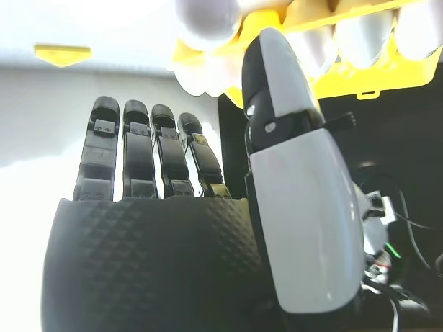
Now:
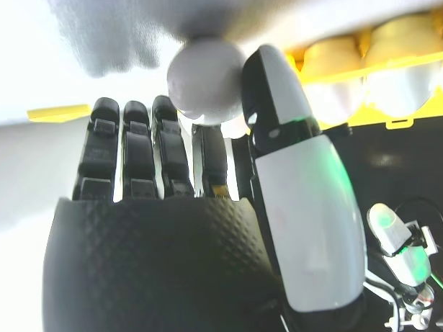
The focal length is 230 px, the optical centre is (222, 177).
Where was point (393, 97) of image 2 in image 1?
[355, 45]
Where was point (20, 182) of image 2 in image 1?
[13, 127]
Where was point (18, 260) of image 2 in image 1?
[5, 202]
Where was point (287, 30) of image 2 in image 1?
out of view
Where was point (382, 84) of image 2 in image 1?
[346, 33]
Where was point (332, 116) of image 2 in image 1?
[307, 64]
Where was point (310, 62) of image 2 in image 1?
[291, 13]
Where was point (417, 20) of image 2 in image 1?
out of view
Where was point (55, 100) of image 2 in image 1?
[61, 36]
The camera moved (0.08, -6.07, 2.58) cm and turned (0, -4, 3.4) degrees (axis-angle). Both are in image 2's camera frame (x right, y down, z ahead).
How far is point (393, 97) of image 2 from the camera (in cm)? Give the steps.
Match in image 1: (355, 45)
Lens distortion: too large to triangulate
Depth by eye ≈ 14.3 cm
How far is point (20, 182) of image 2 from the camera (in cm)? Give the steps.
Match in image 1: (13, 127)
Lens distortion: too large to triangulate
Depth by eye ≈ 30.0 cm
